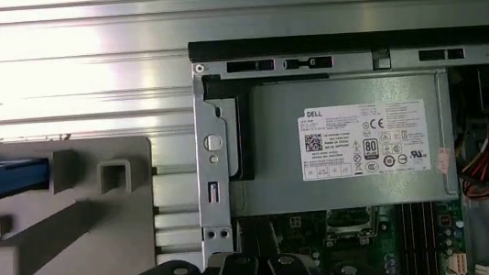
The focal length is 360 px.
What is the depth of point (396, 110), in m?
0.216
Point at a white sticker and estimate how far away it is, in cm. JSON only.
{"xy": [359, 139], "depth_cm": 21.5}
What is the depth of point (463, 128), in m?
0.315
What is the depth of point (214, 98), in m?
0.202
